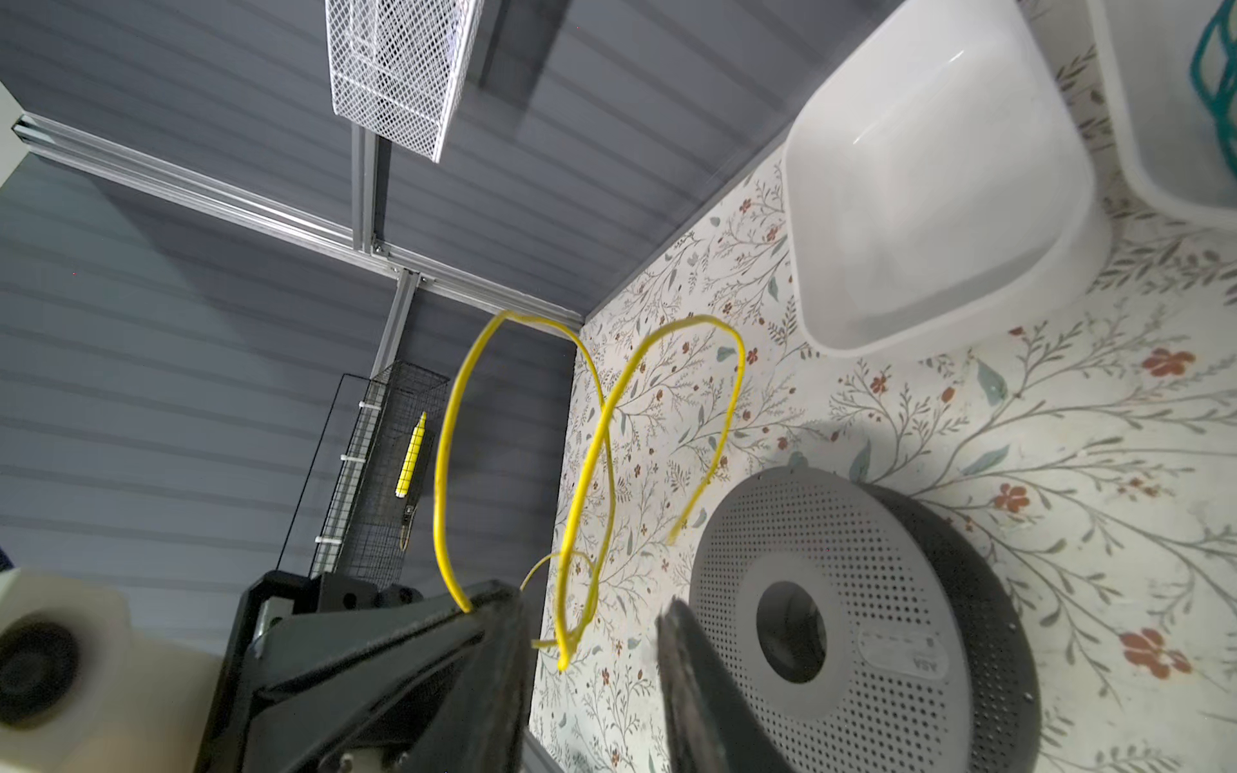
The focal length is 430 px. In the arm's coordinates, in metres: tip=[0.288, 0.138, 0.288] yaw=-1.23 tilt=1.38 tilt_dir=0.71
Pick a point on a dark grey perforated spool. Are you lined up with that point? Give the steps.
Dark grey perforated spool: pixel (882, 715)
Going straight down, the gripper lands at: (1119, 688)
Gap right in the picture: about -0.077 m
Gap up in the picture: about -0.007 m
Picture right, in the arm's axes = (cos(yaw), sin(yaw)) = (cos(-1.23), sin(-1.23)) = (0.334, -0.942)
Picture up, in the arm's axes = (-sin(yaw), cos(yaw)) = (0.942, 0.334)
Move = gap right * picture right + gap up * picture up = -0.077 * (0.334, -0.942) + (-0.007) * (0.942, 0.334) = (-0.032, 0.070) m
New position = tip + move = (0.288, 0.138) + (-0.032, 0.070) = (0.256, 0.208) m
Distance to move = sqrt((-0.032)^2 + 0.070^2) = 0.077 m
Lined up (within 0.02 m)? 0.077 >= 0.02, so no
